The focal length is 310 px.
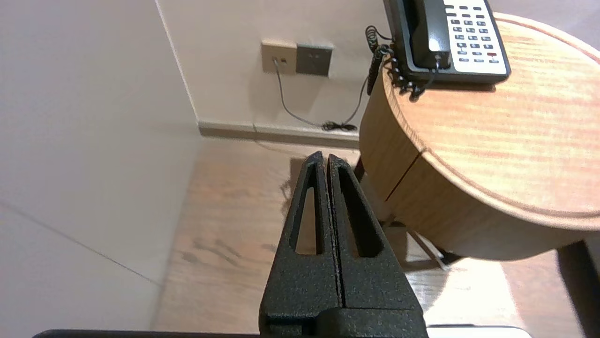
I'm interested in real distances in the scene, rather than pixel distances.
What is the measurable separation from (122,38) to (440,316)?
98.9 cm

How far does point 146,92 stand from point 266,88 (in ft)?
1.06

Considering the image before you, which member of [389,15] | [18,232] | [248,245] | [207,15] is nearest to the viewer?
[18,232]

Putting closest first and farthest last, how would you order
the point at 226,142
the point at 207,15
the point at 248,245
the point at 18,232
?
the point at 18,232, the point at 207,15, the point at 248,245, the point at 226,142

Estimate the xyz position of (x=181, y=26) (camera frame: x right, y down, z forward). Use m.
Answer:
(-0.275, -0.344, 0.705)

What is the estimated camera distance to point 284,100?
90.1 centimetres

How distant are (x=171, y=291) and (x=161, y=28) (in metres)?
0.66

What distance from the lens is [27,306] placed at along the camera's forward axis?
40.0 cm

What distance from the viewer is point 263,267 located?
0.85 metres

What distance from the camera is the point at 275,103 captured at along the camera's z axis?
91.0 cm

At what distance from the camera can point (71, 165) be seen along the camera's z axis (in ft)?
1.49

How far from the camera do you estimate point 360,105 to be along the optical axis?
0.90 meters

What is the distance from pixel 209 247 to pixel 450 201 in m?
0.68

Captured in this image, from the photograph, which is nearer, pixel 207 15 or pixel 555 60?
pixel 555 60

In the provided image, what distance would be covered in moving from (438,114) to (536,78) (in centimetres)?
18.9

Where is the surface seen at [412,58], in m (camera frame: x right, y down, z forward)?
(0.158, -0.160, 0.419)

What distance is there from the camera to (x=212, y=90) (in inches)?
34.62

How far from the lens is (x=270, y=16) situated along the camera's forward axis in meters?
0.67

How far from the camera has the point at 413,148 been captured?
389 mm

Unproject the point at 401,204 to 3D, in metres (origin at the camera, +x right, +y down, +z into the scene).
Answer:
(0.158, 0.047, 0.466)

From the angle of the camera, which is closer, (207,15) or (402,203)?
(402,203)

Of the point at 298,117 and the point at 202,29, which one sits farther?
the point at 298,117

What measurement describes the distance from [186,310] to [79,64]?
61.7 centimetres
